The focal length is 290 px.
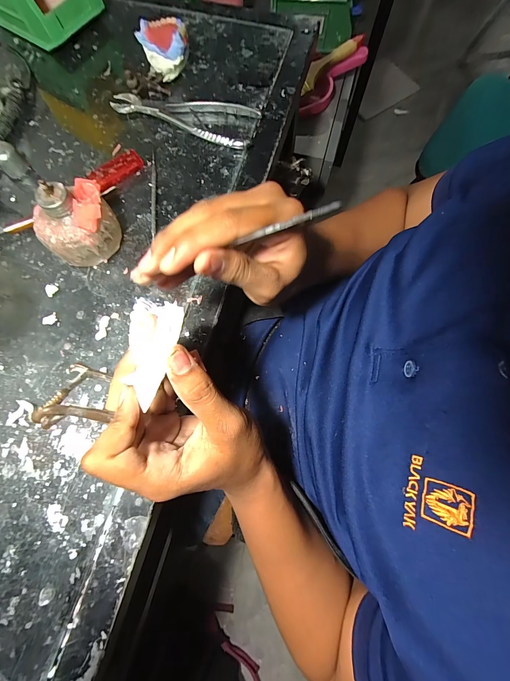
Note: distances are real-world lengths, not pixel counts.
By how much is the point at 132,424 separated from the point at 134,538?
149 millimetres

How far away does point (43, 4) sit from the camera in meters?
0.42

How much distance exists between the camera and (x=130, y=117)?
37.6cm

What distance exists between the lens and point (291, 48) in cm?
40.9

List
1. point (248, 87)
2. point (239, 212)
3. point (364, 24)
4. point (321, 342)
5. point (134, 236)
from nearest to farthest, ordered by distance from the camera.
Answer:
point (239, 212) < point (321, 342) < point (134, 236) < point (248, 87) < point (364, 24)

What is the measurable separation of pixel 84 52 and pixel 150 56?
126 mm

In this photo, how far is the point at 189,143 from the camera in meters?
0.36

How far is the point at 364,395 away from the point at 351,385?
0.043 ft

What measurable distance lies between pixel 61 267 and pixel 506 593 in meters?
0.44

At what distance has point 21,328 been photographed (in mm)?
305

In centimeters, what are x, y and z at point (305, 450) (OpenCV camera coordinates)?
(4.7, 10.3, 27.1)

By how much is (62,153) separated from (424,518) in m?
0.52

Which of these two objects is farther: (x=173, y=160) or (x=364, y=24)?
(x=364, y=24)

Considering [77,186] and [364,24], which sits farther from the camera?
[364,24]

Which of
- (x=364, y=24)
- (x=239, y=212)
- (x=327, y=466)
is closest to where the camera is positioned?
(x=239, y=212)

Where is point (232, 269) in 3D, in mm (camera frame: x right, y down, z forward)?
(-15, -47, 188)

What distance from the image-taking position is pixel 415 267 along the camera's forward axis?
233mm

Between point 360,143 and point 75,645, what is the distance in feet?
5.36

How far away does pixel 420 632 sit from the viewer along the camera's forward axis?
0.17 metres

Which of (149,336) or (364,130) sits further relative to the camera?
(364,130)

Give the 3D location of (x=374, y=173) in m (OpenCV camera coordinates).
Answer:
(0.524, -0.729, 1.260)

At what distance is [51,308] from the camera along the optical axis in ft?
1.02

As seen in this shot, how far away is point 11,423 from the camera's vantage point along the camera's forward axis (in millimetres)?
277
